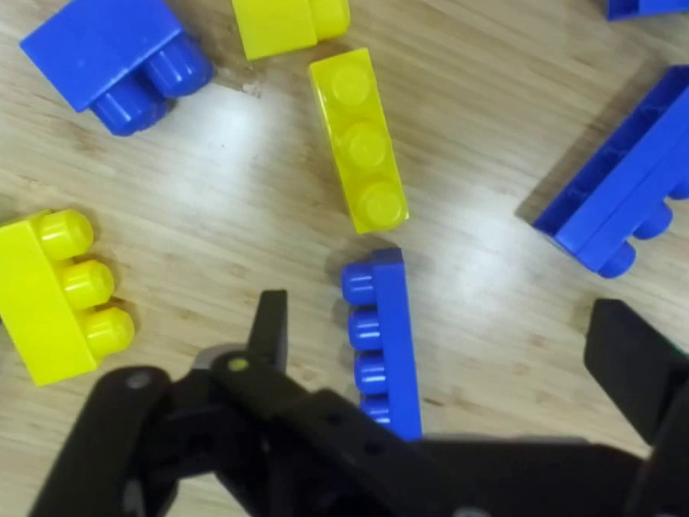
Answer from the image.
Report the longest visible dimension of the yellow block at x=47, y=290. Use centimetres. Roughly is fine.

10

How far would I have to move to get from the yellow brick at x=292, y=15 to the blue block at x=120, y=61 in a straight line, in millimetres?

84

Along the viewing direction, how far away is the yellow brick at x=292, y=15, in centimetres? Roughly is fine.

27

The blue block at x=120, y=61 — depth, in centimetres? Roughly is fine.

25

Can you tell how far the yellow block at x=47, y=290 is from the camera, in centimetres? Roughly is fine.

31

